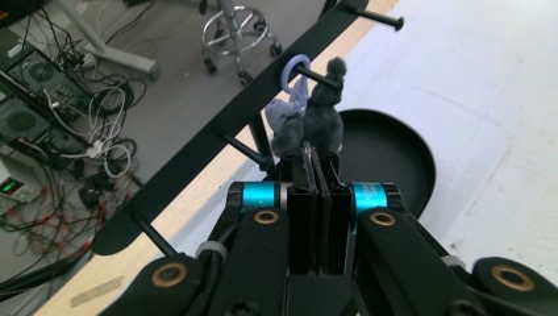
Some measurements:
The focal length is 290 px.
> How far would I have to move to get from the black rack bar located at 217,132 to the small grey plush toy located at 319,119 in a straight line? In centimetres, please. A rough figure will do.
I get 9 cm.
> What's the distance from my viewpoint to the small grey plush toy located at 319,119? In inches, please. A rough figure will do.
About 9 in from the camera.
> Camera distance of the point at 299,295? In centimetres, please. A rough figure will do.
28 cm or so.
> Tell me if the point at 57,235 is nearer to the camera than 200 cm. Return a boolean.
true
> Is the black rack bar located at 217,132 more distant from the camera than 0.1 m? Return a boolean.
true
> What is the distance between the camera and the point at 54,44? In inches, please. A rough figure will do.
The point at 54,44 sits about 66 in away.
